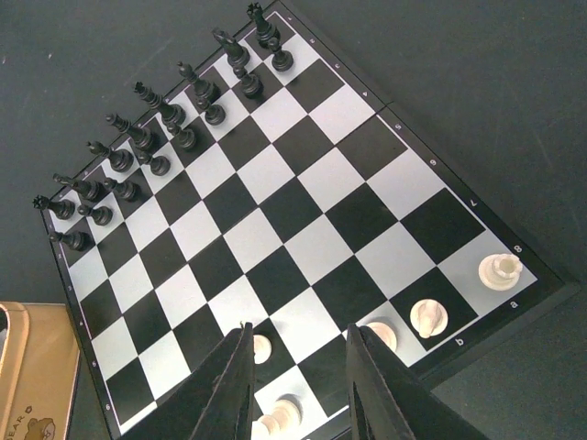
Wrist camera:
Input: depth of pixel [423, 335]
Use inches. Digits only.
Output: 7.0
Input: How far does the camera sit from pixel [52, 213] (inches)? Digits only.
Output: 12.2
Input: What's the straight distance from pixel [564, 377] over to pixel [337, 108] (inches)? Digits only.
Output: 7.6
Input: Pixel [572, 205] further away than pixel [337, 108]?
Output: No.
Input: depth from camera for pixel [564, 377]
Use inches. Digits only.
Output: 6.8
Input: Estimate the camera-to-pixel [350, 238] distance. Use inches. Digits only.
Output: 8.3
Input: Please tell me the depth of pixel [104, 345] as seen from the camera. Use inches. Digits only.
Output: 10.0
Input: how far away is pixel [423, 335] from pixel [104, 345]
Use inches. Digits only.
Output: 8.4
